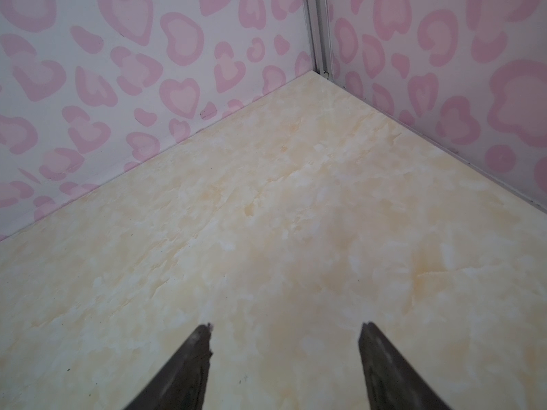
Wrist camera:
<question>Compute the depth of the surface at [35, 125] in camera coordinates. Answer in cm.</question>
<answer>About 40.1 cm</answer>
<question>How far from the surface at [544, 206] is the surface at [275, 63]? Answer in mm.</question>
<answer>About 478 mm</answer>
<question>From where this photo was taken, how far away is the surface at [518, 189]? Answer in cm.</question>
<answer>About 26.8 cm</answer>
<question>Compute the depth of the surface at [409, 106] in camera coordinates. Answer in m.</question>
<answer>About 0.365 m</answer>
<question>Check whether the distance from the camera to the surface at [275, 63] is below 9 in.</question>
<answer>Nope</answer>
